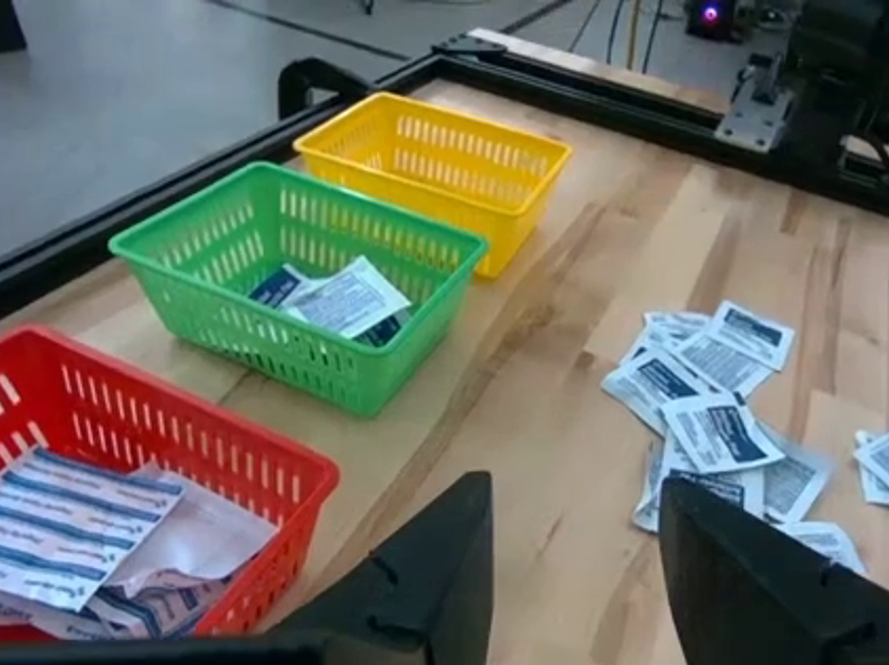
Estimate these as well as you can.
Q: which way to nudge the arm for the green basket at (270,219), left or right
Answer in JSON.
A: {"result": "left"}
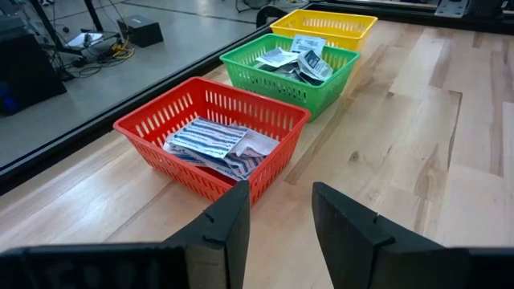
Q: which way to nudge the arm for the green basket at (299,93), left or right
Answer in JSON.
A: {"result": "right"}
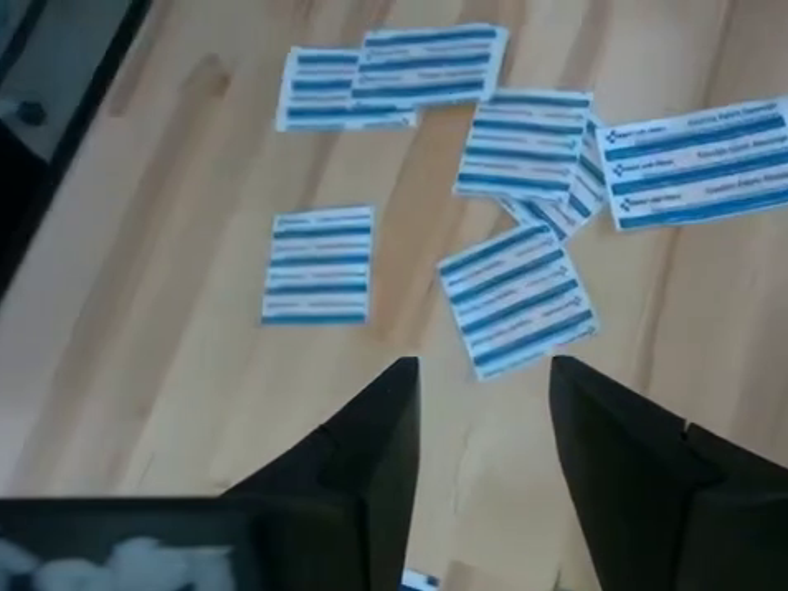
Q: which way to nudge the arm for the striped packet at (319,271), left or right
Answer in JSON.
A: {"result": "left"}
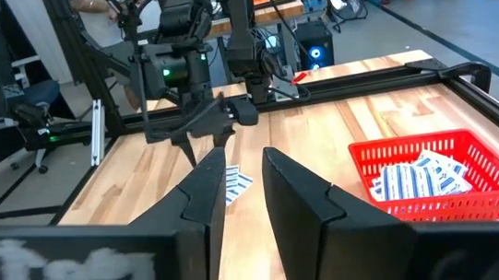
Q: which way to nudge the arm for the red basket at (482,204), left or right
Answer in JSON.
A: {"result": "right"}
